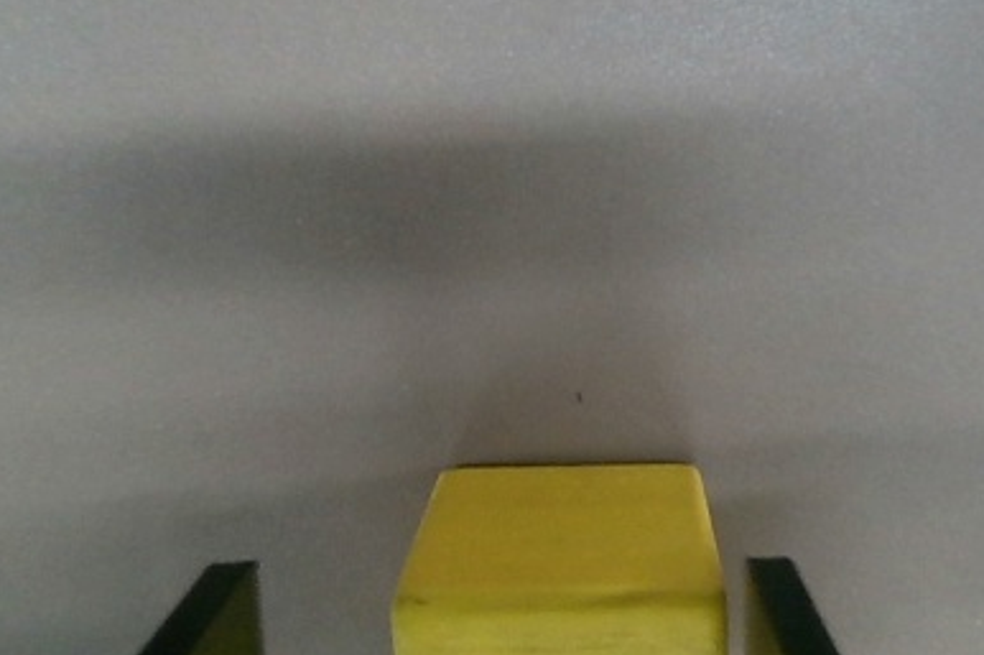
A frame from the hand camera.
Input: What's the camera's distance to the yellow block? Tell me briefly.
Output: Roughly 5.5 in from the viewpoint.
